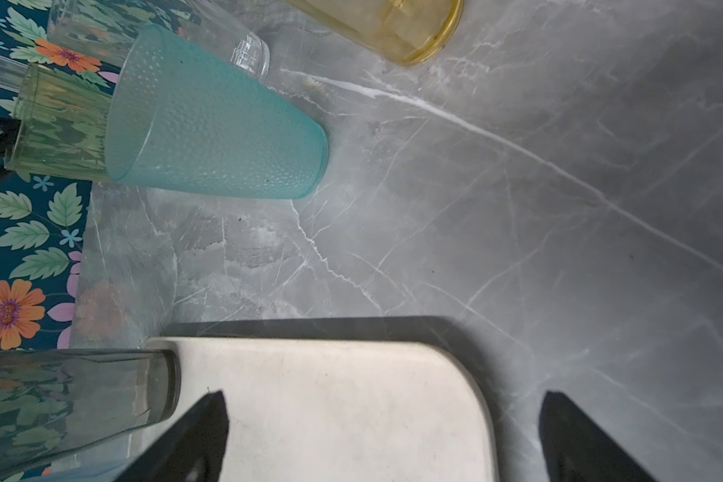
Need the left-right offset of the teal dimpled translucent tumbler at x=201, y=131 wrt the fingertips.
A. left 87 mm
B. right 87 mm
A. left 87 mm

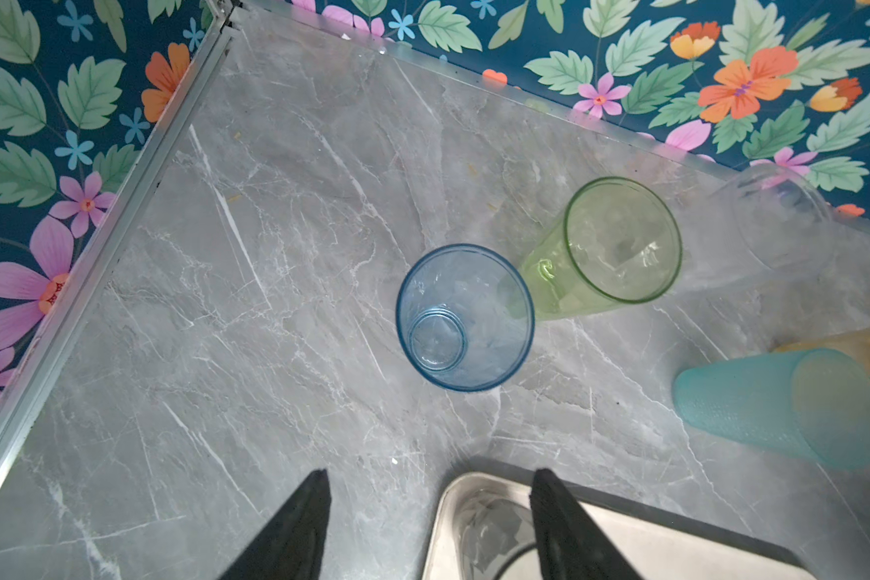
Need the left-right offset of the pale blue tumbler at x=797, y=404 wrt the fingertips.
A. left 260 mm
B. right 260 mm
B. right 260 mm

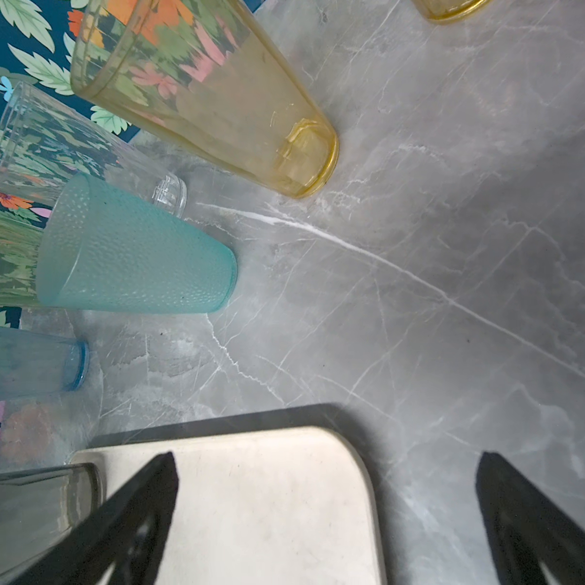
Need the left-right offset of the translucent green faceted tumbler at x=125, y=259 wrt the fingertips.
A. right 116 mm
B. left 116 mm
B. left 116 mm

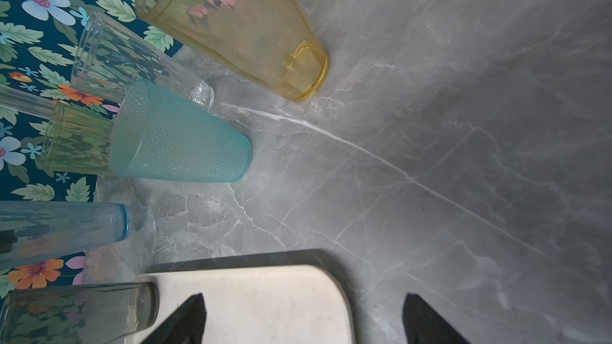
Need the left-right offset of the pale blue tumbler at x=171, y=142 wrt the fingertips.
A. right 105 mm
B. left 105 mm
B. left 105 mm

